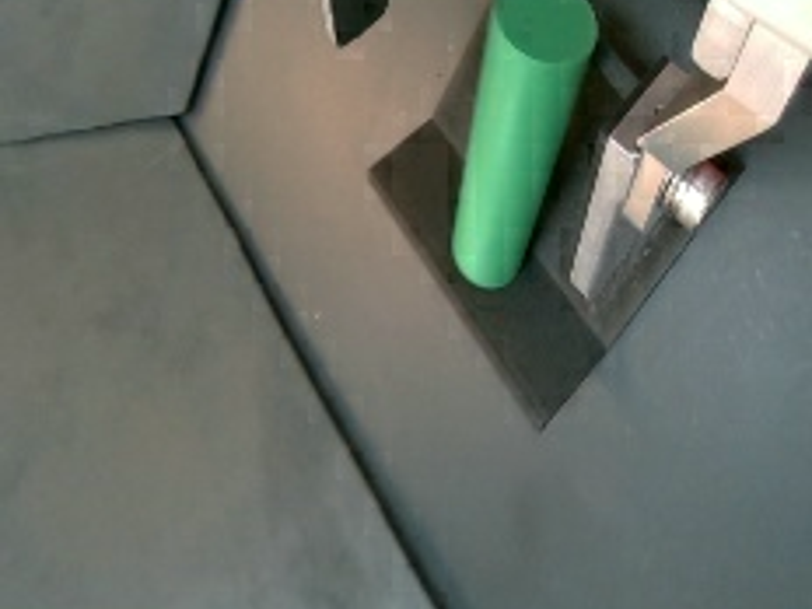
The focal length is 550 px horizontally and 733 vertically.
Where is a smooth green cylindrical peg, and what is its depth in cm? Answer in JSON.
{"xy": [544, 33], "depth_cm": 16.3}
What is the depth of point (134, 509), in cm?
31.4
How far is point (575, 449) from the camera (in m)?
0.25
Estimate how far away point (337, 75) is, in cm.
32.0
